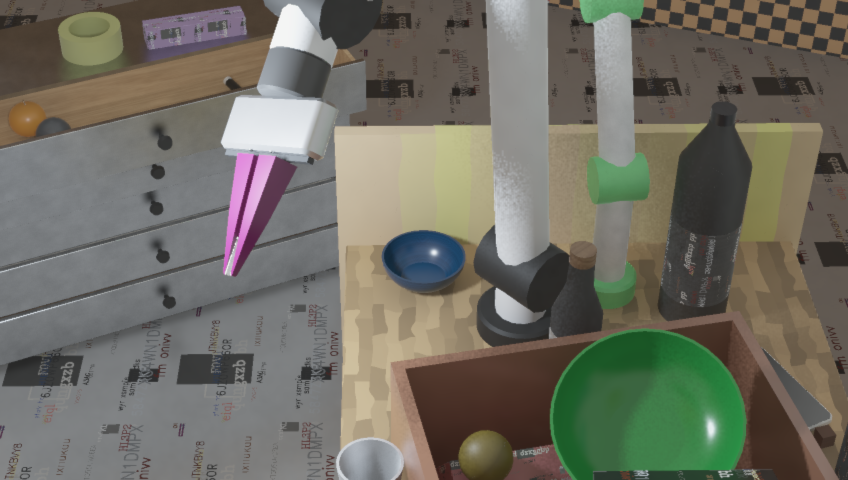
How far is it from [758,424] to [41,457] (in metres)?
1.612

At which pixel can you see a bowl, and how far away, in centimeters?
(423,260), 194.2 centimeters

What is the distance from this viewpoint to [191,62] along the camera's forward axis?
281.5cm

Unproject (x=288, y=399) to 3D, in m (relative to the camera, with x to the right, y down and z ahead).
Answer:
(-0.270, 0.317, 2.863)

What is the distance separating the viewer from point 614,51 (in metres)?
1.731

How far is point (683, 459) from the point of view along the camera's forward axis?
1497mm

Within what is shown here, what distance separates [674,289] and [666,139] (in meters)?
0.202

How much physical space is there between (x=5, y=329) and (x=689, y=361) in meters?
1.756

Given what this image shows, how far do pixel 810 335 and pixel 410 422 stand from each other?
62.6cm

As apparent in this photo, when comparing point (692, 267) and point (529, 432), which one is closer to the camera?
point (529, 432)

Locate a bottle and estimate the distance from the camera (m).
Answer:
(705, 220), 1.735 m

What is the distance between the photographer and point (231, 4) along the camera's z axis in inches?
112.05

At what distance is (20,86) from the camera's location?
2.607m

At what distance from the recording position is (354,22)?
143.8 cm

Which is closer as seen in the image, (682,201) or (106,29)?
(682,201)

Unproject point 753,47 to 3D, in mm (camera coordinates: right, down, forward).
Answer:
(900, -526, 3933)

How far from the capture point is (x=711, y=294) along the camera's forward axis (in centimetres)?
180.9

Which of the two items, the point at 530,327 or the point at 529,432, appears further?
the point at 530,327

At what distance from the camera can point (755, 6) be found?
12.765 ft
